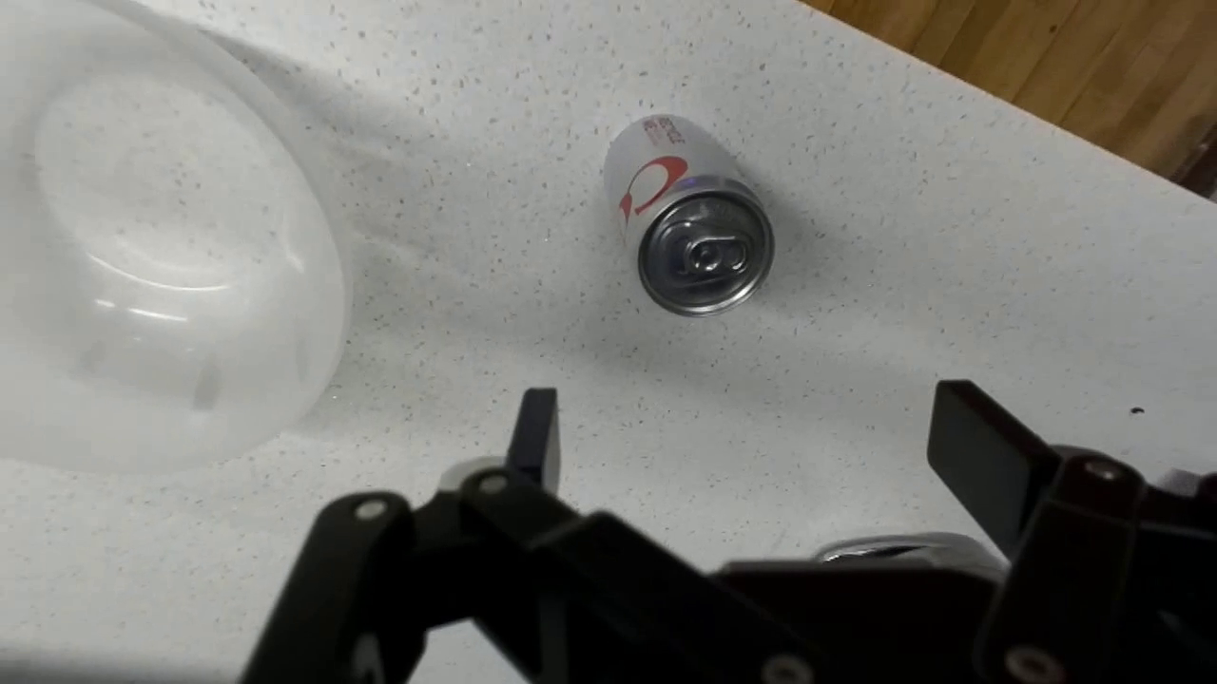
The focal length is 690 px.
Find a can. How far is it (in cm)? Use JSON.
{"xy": [690, 217], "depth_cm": 25.5}
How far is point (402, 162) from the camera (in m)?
0.335
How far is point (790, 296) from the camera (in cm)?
40.4
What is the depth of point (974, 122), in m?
0.361
